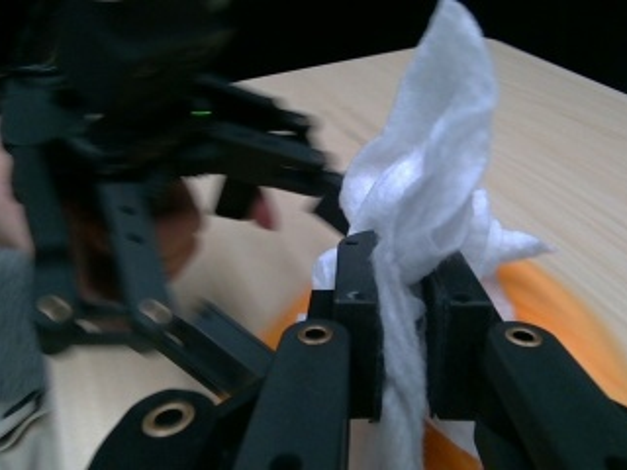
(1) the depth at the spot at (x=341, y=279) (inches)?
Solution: 3.1 inches
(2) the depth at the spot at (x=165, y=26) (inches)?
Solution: 5.2 inches
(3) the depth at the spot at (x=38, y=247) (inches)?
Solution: 4.8 inches
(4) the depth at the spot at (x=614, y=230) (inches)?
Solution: 11.6 inches
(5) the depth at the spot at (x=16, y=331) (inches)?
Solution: 41.6 inches
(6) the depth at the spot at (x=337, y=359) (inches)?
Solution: 2.4 inches
